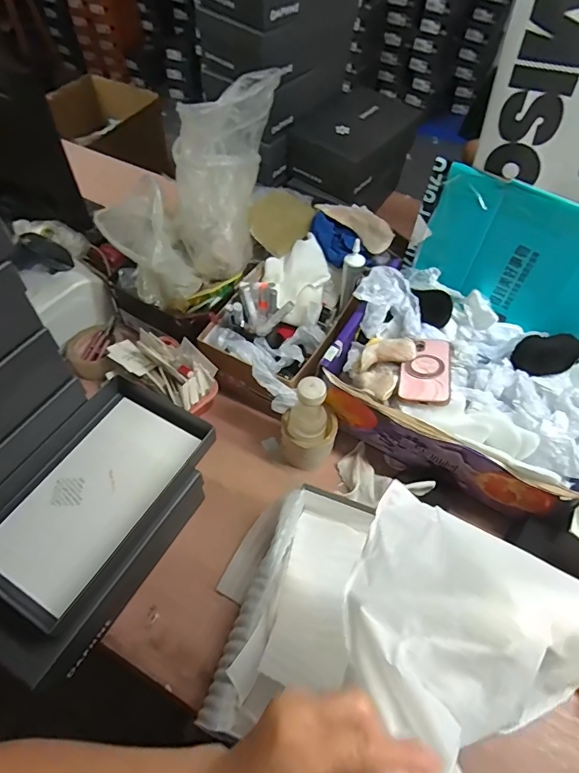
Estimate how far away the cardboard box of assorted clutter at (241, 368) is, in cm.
81.9
